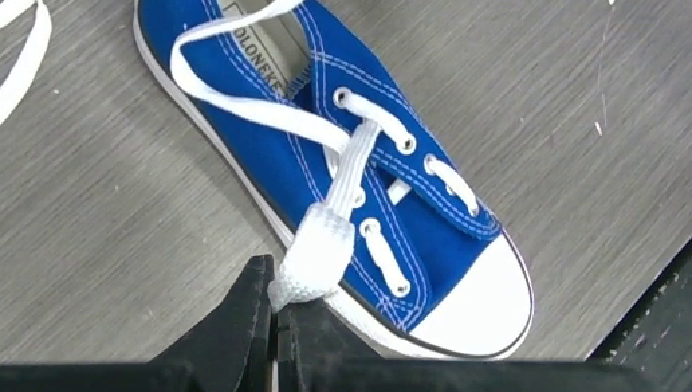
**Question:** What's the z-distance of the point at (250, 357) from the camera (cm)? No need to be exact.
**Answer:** 8 centimeters

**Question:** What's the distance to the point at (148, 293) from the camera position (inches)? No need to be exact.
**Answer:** 11 inches

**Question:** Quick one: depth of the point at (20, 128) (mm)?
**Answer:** 252 millimeters

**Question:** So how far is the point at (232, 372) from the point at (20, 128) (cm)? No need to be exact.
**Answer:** 23 centimeters

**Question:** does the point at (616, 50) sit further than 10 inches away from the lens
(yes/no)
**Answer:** yes

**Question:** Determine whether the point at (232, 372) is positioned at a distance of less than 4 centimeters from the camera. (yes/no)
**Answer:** no

